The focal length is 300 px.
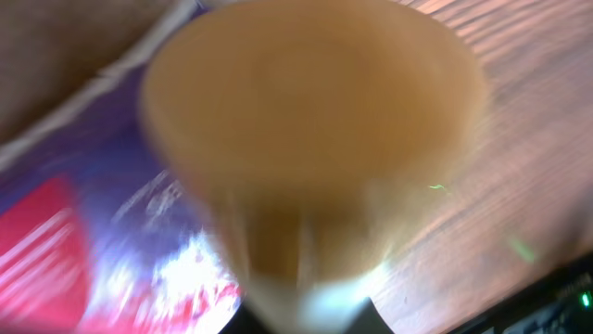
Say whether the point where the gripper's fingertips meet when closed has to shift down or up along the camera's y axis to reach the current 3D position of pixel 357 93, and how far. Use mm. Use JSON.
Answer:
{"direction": "up", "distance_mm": 71}

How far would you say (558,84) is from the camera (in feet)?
0.700

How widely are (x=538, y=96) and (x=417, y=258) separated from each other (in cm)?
15.7

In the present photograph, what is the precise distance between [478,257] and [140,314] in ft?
0.982

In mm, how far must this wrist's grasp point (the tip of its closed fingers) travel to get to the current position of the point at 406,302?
253

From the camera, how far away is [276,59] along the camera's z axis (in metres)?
0.136

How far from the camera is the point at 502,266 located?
32.0 centimetres

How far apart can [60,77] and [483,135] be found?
253 millimetres

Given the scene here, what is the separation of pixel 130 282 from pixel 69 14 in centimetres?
14.4

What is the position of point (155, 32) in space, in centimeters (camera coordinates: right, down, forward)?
(-6.2, -5.9, 13.0)

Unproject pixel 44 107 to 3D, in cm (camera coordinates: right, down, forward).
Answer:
(-11.2, -2.7, 13.2)

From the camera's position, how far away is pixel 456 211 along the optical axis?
0.250 m

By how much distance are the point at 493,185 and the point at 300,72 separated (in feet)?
0.667

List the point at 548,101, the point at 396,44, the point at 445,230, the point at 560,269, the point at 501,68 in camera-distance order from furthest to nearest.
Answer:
the point at 560,269 → the point at 445,230 → the point at 548,101 → the point at 501,68 → the point at 396,44

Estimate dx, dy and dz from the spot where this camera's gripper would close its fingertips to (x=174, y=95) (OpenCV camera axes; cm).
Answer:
(-5.4, -6.6, 3.8)

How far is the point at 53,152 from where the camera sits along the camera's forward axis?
0.452ft

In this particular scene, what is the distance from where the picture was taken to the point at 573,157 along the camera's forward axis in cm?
26.0

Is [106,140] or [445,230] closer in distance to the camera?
[106,140]

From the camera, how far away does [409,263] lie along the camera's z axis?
0.877 ft

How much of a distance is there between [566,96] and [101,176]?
0.312 meters

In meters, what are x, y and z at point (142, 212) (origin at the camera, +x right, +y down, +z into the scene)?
(-0.085, 0.025, 0.163)

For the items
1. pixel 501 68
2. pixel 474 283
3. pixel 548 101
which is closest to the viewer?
pixel 501 68

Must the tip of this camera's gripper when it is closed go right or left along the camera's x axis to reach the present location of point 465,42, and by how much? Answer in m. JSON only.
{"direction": "right", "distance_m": 0.099}

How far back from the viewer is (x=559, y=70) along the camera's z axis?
207 mm

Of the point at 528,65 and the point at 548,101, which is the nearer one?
the point at 528,65

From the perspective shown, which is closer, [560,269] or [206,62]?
[206,62]

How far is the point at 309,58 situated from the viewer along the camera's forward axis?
0.139 meters
